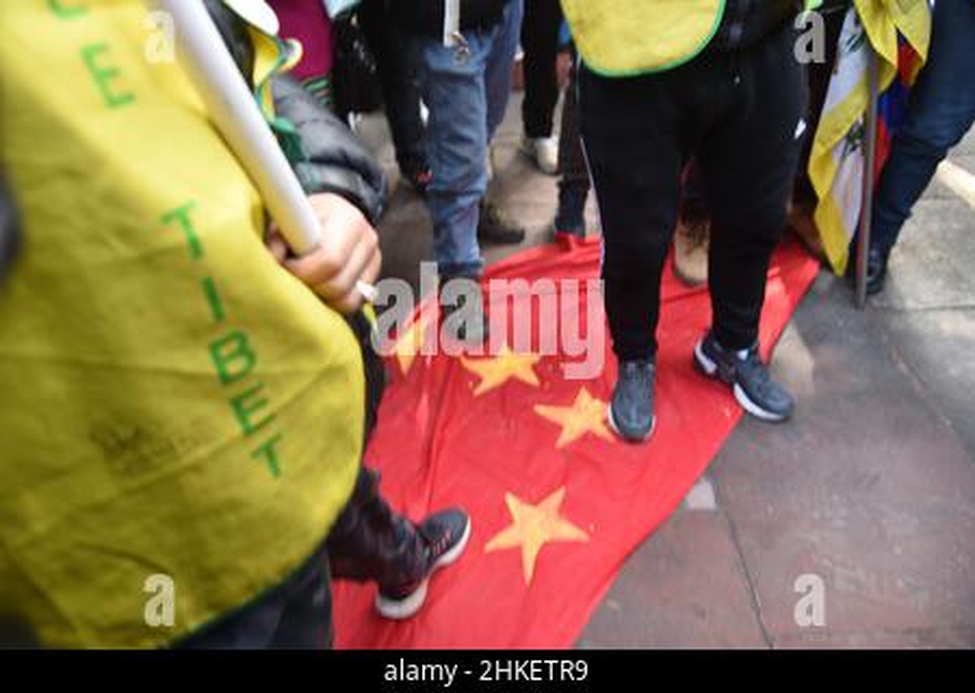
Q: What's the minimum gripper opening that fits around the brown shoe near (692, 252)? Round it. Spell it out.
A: ten centimetres
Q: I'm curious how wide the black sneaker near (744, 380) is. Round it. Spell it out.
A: eleven centimetres
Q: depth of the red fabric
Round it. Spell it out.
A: two hundred twenty-two centimetres
